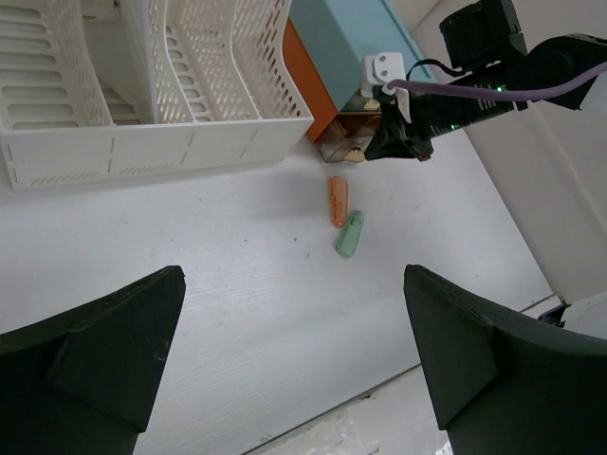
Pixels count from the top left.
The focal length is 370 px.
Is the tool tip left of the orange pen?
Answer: Yep
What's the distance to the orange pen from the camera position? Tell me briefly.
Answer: The orange pen sits about 54.6cm away.
